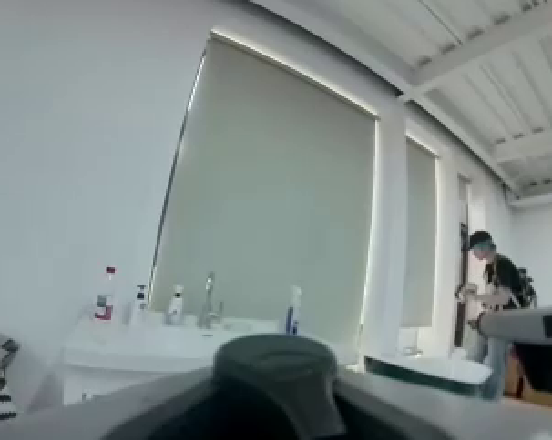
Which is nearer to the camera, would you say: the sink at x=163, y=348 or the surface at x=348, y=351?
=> sink at x=163, y=348
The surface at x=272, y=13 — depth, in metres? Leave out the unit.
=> 1.700
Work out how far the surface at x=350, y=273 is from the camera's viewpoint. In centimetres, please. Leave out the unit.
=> 195.3
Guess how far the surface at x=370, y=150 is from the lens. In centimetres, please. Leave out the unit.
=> 224.2
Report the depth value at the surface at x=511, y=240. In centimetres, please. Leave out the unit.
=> 349.2
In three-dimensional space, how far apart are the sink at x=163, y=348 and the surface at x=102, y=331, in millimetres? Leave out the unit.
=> 225
